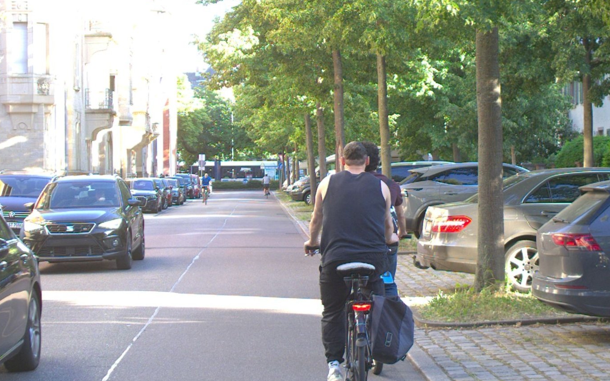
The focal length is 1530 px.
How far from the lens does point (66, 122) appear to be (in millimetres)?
60958

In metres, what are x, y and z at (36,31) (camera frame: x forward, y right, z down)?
(58.63, -10.31, -6.09)

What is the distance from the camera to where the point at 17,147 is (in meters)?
58.9

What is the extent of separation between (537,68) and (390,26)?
10.2 meters

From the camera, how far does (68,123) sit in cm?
6087

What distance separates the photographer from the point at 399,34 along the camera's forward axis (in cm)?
2570

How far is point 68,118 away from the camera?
61.6 m

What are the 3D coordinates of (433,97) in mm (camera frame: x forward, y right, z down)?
(59034, 4957, -3564)

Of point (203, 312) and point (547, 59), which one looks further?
point (547, 59)

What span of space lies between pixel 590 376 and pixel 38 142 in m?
49.4

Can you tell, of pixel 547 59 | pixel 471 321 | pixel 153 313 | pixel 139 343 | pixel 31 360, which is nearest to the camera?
pixel 31 360

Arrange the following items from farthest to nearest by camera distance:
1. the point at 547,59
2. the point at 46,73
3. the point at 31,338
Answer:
the point at 46,73 → the point at 547,59 → the point at 31,338

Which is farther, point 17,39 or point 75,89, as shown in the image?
point 75,89

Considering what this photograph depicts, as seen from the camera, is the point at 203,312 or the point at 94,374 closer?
the point at 94,374

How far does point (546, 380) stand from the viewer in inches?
438

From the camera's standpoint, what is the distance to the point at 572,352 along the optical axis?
12555 mm

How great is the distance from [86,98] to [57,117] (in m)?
6.80

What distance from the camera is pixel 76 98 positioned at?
64.4 meters

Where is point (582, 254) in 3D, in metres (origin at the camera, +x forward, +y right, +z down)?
(12.83, 2.32, 0.53)

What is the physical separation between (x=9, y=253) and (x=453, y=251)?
8.90 metres

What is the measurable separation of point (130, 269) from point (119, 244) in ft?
1.78

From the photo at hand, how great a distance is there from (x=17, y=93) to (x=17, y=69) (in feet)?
3.02

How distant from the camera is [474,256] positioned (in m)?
18.2
